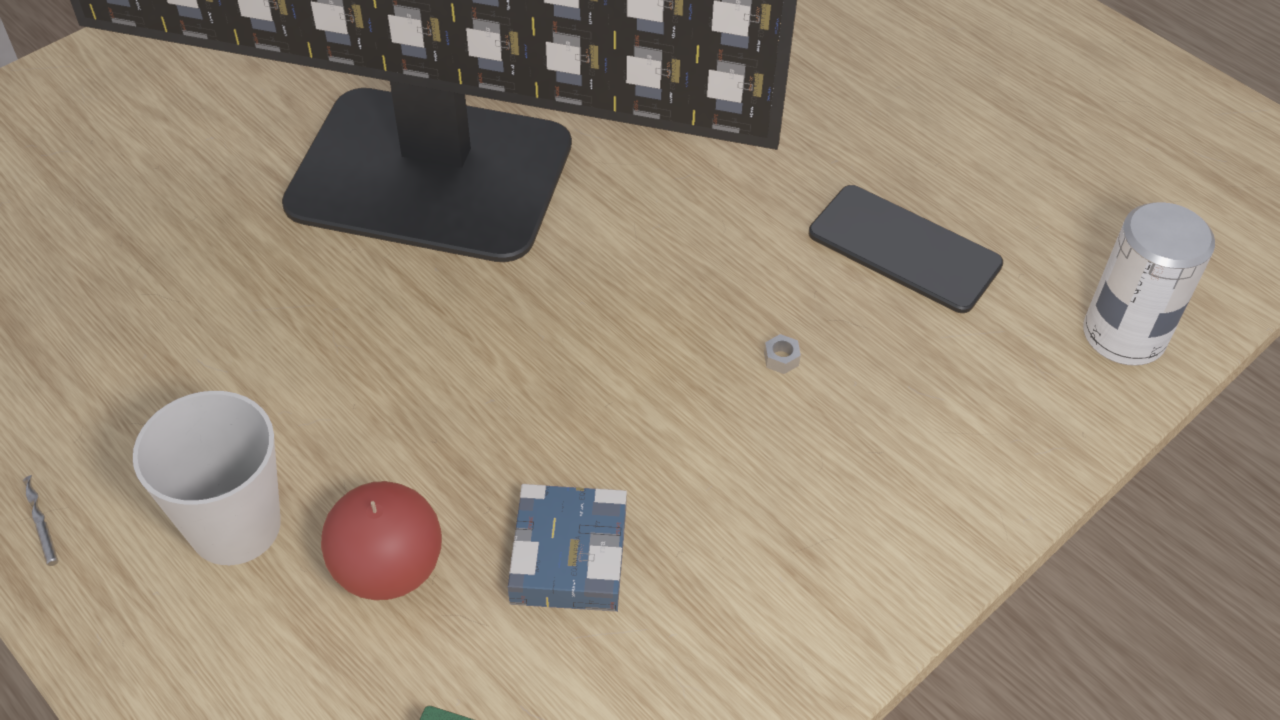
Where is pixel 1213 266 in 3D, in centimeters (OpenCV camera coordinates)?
(47.8, -7.8, 118.7)

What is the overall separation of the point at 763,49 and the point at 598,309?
247 millimetres

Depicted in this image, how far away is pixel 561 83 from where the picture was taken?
111.4 cm

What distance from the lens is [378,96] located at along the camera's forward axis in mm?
1285

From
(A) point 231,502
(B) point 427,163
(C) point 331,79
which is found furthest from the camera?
(C) point 331,79

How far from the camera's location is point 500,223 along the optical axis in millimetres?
1190

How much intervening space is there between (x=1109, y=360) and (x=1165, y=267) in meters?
0.117

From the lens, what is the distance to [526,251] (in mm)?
1178

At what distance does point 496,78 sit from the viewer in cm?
112.6

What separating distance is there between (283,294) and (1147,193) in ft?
2.429

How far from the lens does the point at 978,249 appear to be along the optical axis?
1183 mm

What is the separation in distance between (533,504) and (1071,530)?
39.2cm

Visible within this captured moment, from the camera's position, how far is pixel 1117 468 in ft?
3.476

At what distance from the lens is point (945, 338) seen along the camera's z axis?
1.134 metres

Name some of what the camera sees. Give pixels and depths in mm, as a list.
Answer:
- nut [782, 346]: 1118 mm
- cup [211, 465]: 1008 mm

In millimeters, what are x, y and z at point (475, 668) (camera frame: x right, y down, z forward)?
(-110, 206, 951)

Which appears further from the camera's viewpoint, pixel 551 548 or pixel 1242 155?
pixel 1242 155

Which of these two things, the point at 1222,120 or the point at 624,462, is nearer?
the point at 624,462
